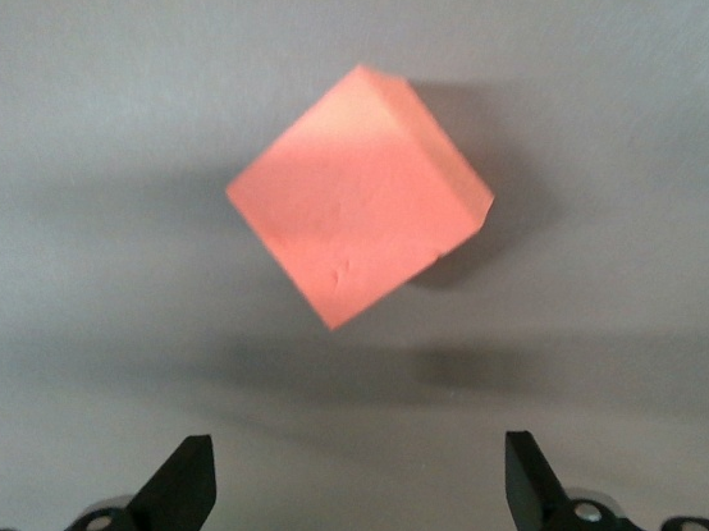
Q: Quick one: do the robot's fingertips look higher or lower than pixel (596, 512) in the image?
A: The robot's fingertips are higher in the image.
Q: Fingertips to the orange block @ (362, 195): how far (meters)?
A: Looks like 0.081 meters.
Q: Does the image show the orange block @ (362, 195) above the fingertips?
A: Yes.
